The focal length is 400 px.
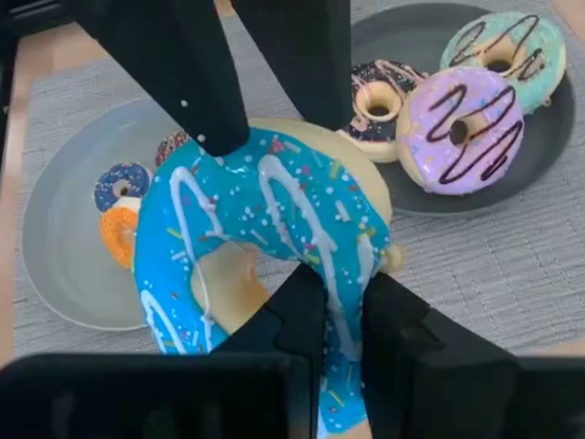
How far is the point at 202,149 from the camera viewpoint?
93mm

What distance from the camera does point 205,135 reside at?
0.085 m

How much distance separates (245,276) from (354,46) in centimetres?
28.5

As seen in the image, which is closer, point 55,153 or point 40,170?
point 55,153

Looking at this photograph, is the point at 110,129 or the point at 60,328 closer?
the point at 60,328

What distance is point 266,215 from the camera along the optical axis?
9.1cm

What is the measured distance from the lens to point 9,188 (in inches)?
14.05

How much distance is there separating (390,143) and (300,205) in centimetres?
20.5

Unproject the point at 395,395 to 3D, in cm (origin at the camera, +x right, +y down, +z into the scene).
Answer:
(1.8, 3.1, 7.0)

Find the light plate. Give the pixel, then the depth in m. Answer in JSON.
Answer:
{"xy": [66, 245], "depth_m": 0.315}

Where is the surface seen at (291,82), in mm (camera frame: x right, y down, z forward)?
(0, -39, 112)

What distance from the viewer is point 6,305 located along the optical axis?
309mm

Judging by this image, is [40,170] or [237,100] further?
[40,170]

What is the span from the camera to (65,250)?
31.4 centimetres

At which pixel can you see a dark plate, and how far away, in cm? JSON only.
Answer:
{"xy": [540, 135], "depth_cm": 27.7}

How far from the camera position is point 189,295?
105 mm

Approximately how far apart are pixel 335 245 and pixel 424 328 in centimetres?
2.6

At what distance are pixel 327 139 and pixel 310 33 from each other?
35 mm

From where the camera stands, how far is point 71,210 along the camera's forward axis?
32.8cm
